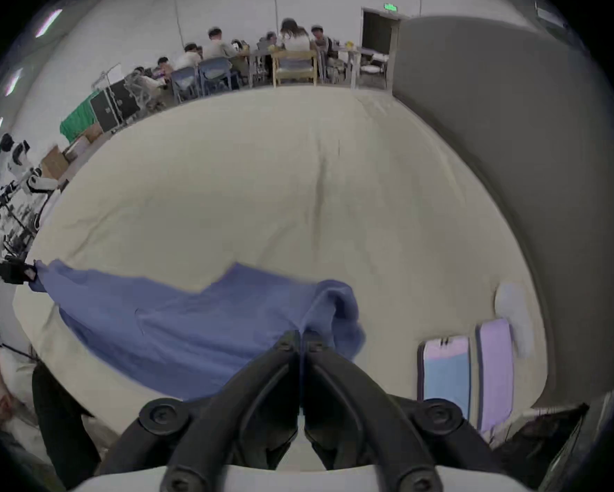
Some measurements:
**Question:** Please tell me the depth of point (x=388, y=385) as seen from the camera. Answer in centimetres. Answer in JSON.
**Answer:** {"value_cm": 17.5}

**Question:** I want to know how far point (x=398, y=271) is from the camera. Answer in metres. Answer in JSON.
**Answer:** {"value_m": 0.255}

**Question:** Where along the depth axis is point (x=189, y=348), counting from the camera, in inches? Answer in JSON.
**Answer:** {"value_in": 7.3}

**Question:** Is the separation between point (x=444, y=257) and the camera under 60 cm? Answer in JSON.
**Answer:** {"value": true}

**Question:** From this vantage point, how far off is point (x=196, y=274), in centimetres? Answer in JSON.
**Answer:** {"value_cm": 25.3}

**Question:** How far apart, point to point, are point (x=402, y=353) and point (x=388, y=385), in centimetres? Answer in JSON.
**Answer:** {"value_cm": 4.1}

